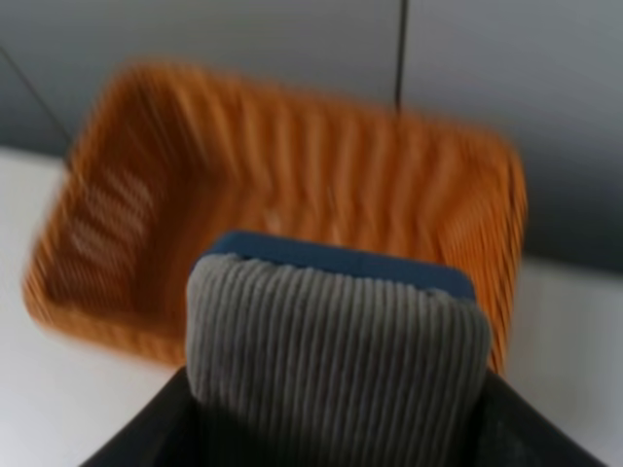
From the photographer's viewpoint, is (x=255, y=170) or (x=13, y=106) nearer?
(x=255, y=170)

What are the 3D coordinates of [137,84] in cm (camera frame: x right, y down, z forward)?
(-12.7, -10.8, 43.1)

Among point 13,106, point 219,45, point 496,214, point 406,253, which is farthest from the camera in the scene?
point 13,106

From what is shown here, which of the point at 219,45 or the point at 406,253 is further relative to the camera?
the point at 219,45

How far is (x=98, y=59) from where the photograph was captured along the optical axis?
61.8cm

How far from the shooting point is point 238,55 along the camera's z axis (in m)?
0.553

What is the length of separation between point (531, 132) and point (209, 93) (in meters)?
0.281

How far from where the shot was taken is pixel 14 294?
0.451 meters

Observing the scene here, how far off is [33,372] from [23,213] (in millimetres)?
127

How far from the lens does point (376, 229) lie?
18.13 inches

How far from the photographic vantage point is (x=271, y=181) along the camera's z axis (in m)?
0.471

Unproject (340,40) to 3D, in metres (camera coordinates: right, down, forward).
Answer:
(0.022, -0.164, 0.503)

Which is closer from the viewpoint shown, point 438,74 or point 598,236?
point 438,74

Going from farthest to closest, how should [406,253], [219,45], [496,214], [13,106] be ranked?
1. [13,106]
2. [219,45]
3. [406,253]
4. [496,214]

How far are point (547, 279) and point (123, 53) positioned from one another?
449 millimetres

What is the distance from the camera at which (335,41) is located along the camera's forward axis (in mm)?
506

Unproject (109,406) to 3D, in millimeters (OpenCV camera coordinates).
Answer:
(-144, 121, 421)

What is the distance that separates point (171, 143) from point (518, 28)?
274mm

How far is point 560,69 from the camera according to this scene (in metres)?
0.456

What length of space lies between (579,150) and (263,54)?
0.960 ft

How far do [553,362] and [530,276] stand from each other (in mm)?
64

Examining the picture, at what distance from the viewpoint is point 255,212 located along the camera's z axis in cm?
47.2

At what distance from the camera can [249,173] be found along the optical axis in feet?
1.547
